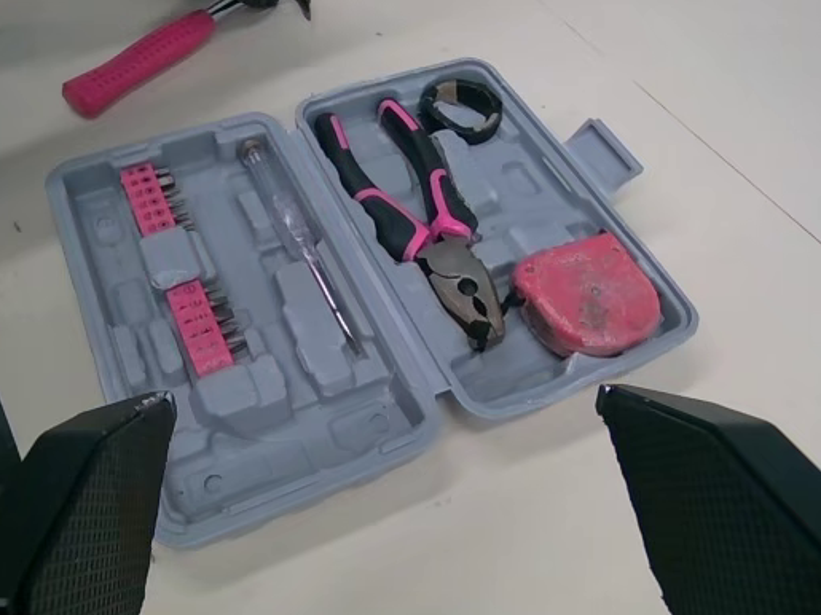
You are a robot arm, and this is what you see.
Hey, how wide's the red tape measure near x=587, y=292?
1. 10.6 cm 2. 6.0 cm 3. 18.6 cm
2. 6.0 cm
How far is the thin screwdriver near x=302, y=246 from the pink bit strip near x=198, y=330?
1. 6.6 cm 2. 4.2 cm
1. 6.6 cm
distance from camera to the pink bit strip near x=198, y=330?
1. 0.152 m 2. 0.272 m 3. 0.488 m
2. 0.272 m
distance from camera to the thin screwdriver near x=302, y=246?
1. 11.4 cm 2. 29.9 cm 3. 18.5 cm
2. 29.9 cm
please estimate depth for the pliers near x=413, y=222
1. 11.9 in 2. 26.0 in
1. 11.9 in
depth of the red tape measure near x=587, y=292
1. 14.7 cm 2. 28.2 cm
2. 28.2 cm
